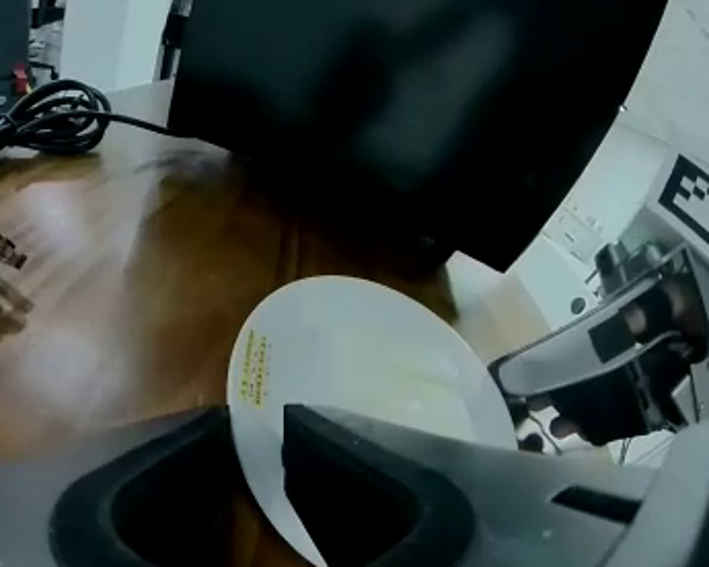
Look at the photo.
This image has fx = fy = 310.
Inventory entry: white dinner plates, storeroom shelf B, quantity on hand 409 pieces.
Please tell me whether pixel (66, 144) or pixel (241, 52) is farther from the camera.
pixel (241, 52)
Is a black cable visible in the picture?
Yes, at the upper left.
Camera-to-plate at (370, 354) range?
~16.9 centimetres
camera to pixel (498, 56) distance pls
~22.0 centimetres
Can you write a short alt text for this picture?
A robot gripper reaches toward a white plate at the edge of a shiny wooden surface, with a large black panel behind it.
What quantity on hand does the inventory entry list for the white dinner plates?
409 pieces
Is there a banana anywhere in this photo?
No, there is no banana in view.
